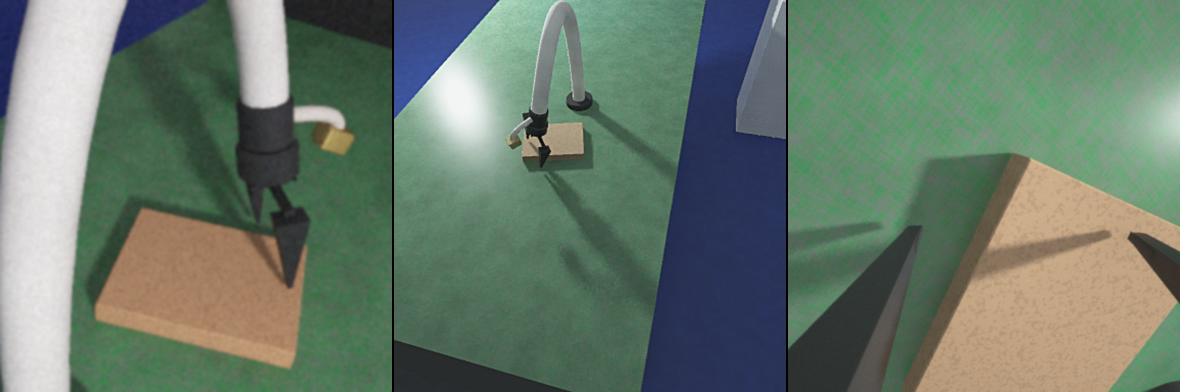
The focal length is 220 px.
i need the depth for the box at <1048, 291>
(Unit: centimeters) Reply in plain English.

Looking through the camera, the box at <1048, 291> is about 12.5 centimetres away.

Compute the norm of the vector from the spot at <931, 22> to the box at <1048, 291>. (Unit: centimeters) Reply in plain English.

As the crow flies, the spot at <931, 22> to the box at <1048, 291> is 14.5 centimetres.

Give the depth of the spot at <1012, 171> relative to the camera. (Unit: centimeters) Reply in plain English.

The range from the camera to the spot at <1012, 171> is 11.2 centimetres.

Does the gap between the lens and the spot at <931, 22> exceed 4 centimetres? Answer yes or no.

Yes.

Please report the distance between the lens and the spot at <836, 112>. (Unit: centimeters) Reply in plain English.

The distance between the lens and the spot at <836, 112> is 9.6 centimetres.

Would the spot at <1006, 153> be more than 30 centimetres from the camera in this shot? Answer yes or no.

No.

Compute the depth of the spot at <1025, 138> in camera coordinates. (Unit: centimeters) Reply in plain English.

The picture puts the spot at <1025, 138> at a depth of 12.0 centimetres.

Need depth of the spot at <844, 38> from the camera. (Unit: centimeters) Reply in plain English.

The spot at <844, 38> has a depth from the camera of 8.8 centimetres.

